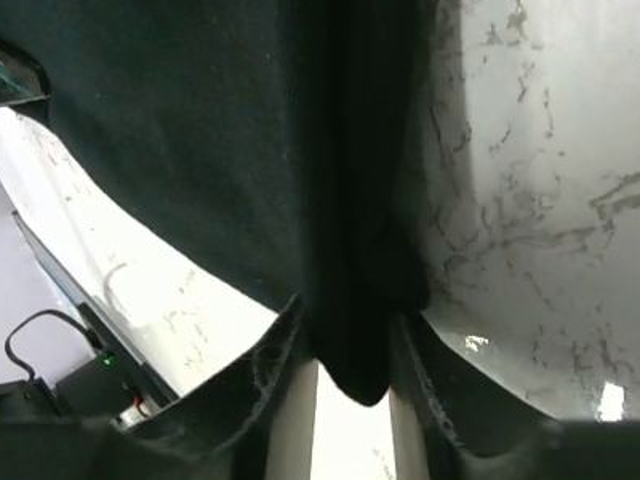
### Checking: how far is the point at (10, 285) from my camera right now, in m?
Roughly 0.88 m

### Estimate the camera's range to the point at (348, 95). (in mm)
Roughly 108 mm

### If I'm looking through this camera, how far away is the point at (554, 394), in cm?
Roughly 12 cm

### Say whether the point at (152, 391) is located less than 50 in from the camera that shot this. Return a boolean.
True

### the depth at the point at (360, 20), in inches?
Roughly 4 in

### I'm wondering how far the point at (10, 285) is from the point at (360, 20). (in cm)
Roughly 89 cm

